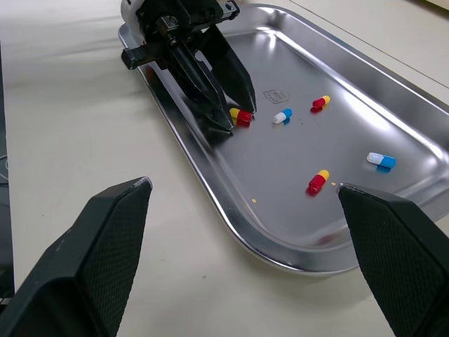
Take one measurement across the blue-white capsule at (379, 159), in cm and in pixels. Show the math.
Actual size ≈ 1.9 cm
Opposite edges: (368, 156), (395, 163)
Apparent size = √((395 − 368)² + (163 − 156)²) = 28 px
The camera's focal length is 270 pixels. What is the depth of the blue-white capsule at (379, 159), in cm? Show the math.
Distance from the camera = focal length × actual size / apparent size = 270 × 1.9 / 28 = 18.3 cm
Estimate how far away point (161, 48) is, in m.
0.201
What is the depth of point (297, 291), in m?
0.131
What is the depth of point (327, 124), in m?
0.229
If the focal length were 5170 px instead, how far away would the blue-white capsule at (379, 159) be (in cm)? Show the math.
Distance from the camera = focal length × actual size / apparent size = 5170 × 1.9 / 28 = 350.8 cm
